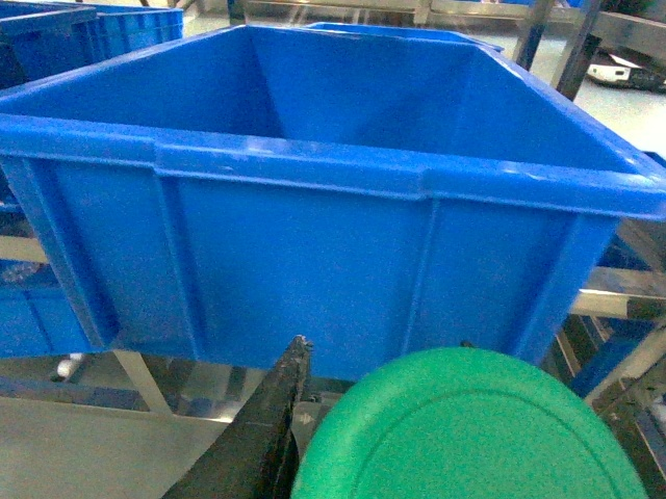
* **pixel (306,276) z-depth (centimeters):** 23.2
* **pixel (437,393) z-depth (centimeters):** 7.7
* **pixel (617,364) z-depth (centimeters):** 54.6
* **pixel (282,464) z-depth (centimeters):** 6.5
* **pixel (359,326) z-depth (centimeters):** 25.2
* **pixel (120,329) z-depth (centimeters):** 28.1
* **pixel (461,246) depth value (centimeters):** 21.0
